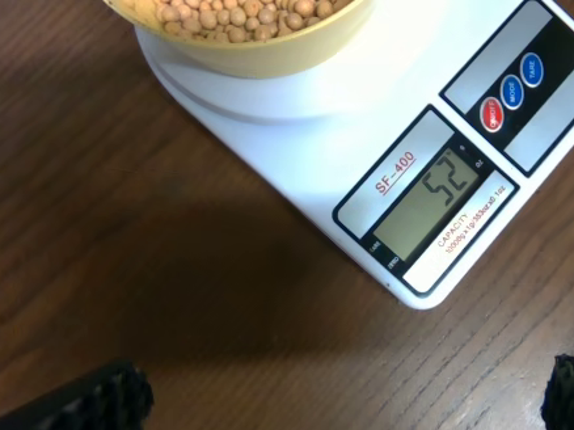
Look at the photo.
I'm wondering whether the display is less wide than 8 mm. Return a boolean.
False
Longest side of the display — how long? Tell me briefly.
Roughly 50 mm at its longest.
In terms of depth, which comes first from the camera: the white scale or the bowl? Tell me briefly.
The closer one is the bowl.
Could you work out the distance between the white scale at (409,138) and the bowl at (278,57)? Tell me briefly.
It comes to 67 mm.
